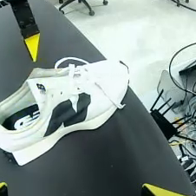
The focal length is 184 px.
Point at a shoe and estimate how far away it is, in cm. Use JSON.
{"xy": [49, 110], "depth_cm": 27.1}
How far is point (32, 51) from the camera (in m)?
0.216
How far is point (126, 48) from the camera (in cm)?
154.7
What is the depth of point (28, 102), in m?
0.320
